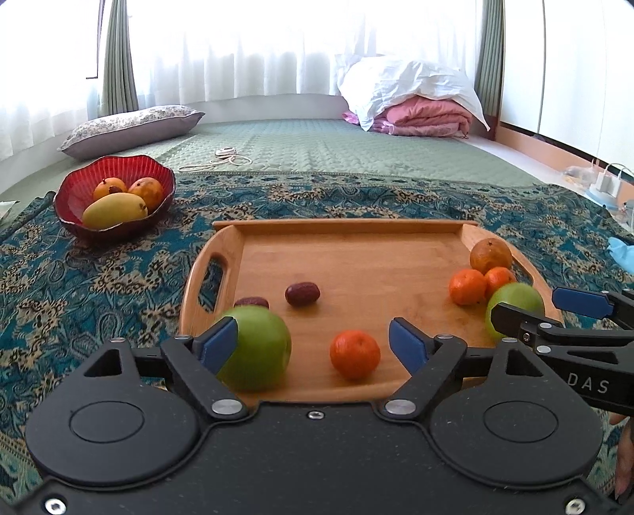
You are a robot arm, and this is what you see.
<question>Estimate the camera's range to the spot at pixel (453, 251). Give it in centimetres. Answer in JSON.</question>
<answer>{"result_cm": 35.9}</answer>
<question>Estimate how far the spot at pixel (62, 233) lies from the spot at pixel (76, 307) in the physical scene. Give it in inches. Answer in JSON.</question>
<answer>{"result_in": 9.6}</answer>
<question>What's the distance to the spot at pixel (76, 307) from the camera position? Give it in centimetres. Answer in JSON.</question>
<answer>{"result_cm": 24.7}</answer>
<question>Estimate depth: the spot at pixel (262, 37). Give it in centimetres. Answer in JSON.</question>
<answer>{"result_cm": 128.5}</answer>
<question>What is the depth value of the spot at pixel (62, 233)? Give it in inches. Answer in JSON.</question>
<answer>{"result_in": 14.9}</answer>
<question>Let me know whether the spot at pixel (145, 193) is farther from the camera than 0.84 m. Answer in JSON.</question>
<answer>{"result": false}</answer>
